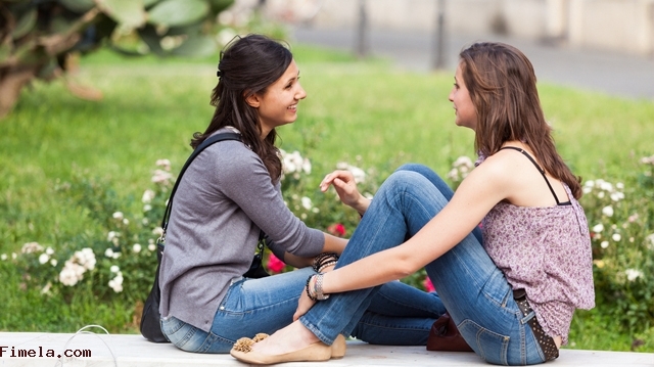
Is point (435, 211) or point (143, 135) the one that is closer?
point (435, 211)

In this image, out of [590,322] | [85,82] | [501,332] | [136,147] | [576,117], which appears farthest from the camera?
[85,82]

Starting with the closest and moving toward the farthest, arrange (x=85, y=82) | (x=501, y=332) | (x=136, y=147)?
1. (x=501, y=332)
2. (x=136, y=147)
3. (x=85, y=82)

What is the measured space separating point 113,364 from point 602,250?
313cm

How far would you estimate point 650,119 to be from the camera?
16.3m

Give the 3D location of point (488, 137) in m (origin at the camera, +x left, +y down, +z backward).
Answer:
(-0.48, -0.14, -6.06)

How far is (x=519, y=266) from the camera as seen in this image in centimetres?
601

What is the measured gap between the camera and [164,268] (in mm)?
6425

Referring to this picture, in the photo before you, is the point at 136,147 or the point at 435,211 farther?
the point at 136,147

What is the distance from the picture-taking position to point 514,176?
5928 mm

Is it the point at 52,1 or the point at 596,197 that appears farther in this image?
the point at 52,1

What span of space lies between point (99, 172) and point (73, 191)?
9.75 feet

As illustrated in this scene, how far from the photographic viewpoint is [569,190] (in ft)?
20.2

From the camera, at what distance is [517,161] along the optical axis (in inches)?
234

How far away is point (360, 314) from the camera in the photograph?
633cm

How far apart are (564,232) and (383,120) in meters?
10.4

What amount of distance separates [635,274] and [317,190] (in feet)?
6.37

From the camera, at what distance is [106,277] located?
8.94 metres

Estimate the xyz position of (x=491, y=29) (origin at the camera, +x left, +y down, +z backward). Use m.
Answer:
(-3.13, -2.94, -38.67)

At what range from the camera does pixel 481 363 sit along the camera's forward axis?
630 cm

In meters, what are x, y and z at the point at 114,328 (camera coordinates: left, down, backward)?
(0.89, 0.61, -8.51)

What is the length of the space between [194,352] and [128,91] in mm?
13437

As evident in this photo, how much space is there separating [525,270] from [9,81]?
10.3 metres
